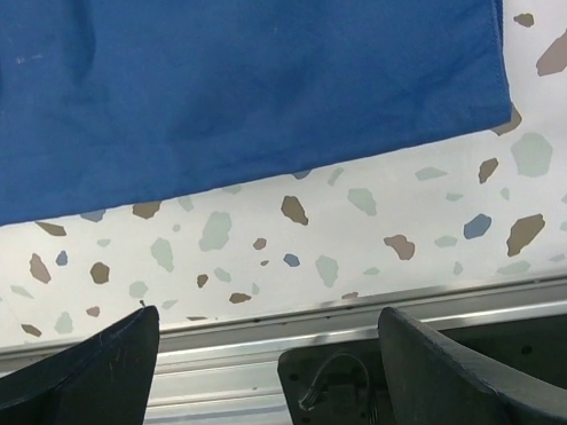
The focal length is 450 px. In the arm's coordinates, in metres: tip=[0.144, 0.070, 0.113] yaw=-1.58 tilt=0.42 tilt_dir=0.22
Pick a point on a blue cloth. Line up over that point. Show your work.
Blue cloth: at (132, 92)
Spot straight below the gripper: (290, 208)
Error right in the image ≈ -0.076 m
Error up in the image ≈ 0.060 m
Image right, in the arm's axes = (cos(yaw), sin(yaw)) = (cos(-1.58), sin(-1.58)) = (-0.009, -1.000)
Image up, in the arm's axes = (-sin(yaw), cos(yaw)) = (1.000, -0.009)
Move = error right * image right + error up * image up = -0.076 * (-0.009, -1.000) + 0.060 * (1.000, -0.009) = (0.061, 0.075) m
New position = tip + move = (0.144, 0.070) + (0.061, 0.075) = (0.205, 0.145) m
Distance to move = sqrt(0.061^2 + 0.075^2) = 0.097 m
Already lined up (within 0.02 m)? 0.097 >= 0.02, so no
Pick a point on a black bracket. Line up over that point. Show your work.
Black bracket: at (550, 348)
Spot straight below the gripper: (290, 208)
Error right in the image ≈ 0.158 m
Error up in the image ≈ -0.082 m
Image right, in the arm's axes = (cos(yaw), sin(yaw)) = (cos(-1.58), sin(-1.58)) = (-0.009, -1.000)
Image up, in the arm's axes = (-sin(yaw), cos(yaw)) = (1.000, -0.009)
Move = error right * image right + error up * image up = 0.158 * (-0.009, -1.000) + (-0.082) * (1.000, -0.009) = (-0.083, -0.157) m
New position = tip + move = (0.144, 0.070) + (-0.083, -0.157) = (0.061, -0.087) m
Distance to move = sqrt((-0.083)^2 + (-0.157)^2) = 0.178 m
Already lined up (within 0.02 m)? 0.178 >= 0.02, so no
